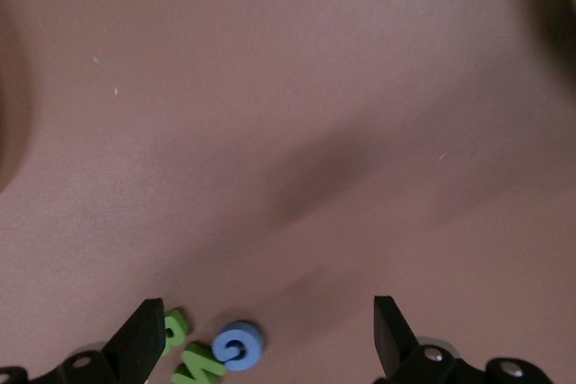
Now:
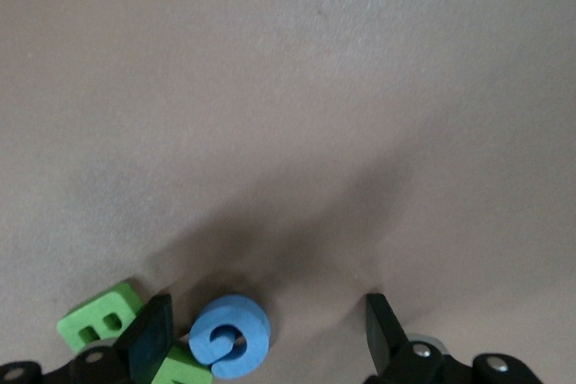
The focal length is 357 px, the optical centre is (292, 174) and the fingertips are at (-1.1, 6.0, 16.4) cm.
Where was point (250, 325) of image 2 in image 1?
[250, 341]
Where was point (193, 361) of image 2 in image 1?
[213, 358]
